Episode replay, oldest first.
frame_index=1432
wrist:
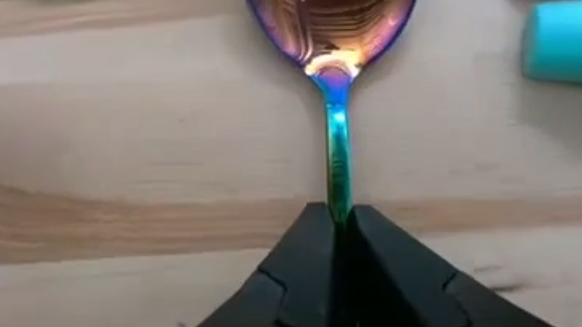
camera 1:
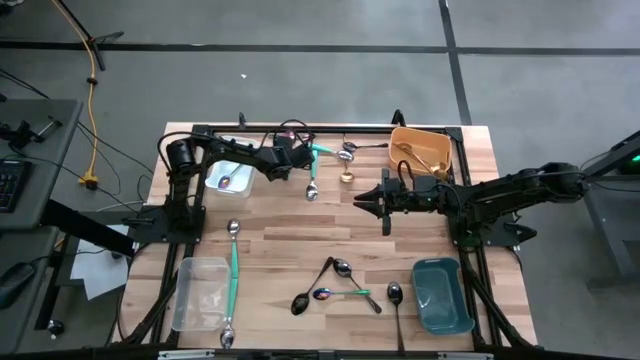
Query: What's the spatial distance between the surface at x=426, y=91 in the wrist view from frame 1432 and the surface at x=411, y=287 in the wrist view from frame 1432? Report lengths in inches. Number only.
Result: 2.4
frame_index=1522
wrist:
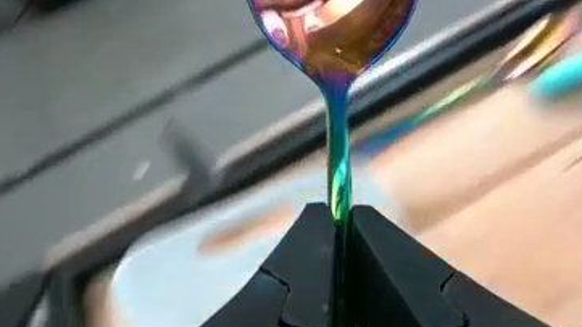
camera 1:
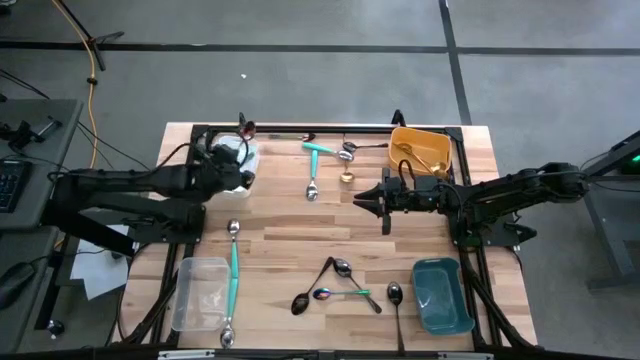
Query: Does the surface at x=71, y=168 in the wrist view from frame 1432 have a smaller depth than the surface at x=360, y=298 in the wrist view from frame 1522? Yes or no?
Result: No.
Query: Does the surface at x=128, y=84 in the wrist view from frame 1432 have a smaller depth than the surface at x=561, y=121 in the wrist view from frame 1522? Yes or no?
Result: Yes.
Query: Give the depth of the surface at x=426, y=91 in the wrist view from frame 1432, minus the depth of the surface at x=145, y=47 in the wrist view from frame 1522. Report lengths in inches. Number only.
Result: -80.7
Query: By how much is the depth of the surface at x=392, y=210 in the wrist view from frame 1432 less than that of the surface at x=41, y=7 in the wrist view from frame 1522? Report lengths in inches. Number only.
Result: 100.9
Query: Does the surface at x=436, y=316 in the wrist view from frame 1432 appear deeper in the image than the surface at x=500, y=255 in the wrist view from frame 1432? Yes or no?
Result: No.
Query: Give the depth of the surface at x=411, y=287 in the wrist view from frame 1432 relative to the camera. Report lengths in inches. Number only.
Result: 2.8
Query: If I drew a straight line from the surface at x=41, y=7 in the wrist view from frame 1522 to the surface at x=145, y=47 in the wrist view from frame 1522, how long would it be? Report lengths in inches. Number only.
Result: 36.1
